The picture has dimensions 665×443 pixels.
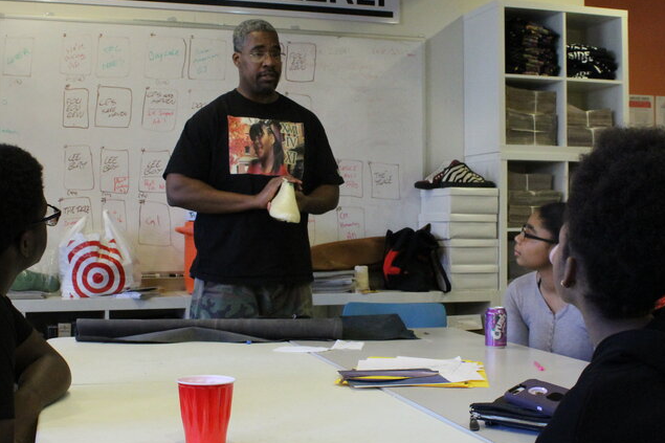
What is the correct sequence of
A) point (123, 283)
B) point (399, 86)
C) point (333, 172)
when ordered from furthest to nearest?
point (399, 86) → point (123, 283) → point (333, 172)

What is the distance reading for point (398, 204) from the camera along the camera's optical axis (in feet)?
14.9

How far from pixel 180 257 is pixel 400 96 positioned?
1.44 m

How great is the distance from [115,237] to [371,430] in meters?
2.69

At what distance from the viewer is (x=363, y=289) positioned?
4.16 m

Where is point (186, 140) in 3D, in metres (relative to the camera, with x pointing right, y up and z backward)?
(-0.49, 0.27, -2.86)

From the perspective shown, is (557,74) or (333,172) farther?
(557,74)

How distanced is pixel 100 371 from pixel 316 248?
7.71ft

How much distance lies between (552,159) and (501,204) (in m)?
0.38

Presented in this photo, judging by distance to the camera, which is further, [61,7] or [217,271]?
[61,7]

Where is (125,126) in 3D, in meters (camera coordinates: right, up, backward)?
(-1.01, 0.47, -4.17)

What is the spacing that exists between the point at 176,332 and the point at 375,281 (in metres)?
2.11

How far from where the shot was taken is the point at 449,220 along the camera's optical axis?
4224 millimetres

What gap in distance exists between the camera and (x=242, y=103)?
2.93m

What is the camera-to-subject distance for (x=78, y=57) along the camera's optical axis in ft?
13.5

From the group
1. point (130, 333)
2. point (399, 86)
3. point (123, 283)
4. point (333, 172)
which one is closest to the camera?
point (130, 333)

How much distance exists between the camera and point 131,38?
4171 mm

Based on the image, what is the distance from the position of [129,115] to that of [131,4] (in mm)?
552

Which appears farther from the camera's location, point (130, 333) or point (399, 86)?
point (399, 86)

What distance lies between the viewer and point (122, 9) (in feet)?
13.7

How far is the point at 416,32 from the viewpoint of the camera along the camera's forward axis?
15.2ft

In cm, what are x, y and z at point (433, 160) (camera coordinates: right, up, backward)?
(55, 33, -465)

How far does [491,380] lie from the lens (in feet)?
6.12
